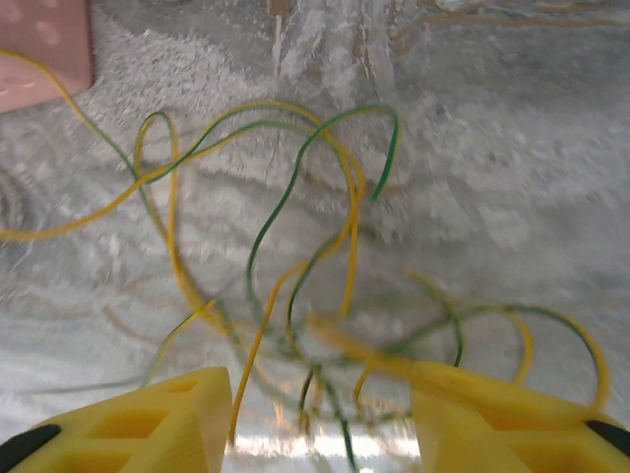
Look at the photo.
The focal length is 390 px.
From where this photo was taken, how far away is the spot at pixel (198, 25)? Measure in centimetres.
around 15.1 centimetres

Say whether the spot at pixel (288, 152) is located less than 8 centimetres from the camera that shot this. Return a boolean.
false

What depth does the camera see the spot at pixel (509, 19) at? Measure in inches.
around 4.7 inches

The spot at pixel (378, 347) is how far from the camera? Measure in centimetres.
around 13.1 centimetres

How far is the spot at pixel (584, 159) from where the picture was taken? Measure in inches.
around 4.5 inches

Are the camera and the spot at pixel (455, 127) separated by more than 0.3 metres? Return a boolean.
false

